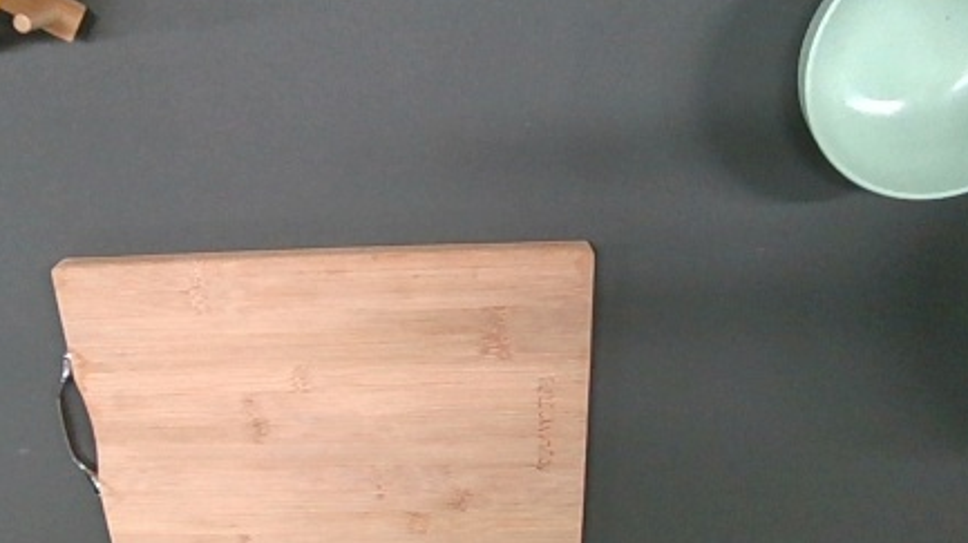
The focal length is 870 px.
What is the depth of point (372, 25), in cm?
47.7
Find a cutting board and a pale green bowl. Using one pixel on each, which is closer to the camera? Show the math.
Cutting board: at (316, 410), depth ≈ 56.1 cm
Pale green bowl: at (937, 50), depth ≈ 44.9 cm
Compare the depths: 44.9 < 56.1
Closer to the camera: pale green bowl
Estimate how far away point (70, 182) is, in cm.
52.7
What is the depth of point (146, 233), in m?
0.536
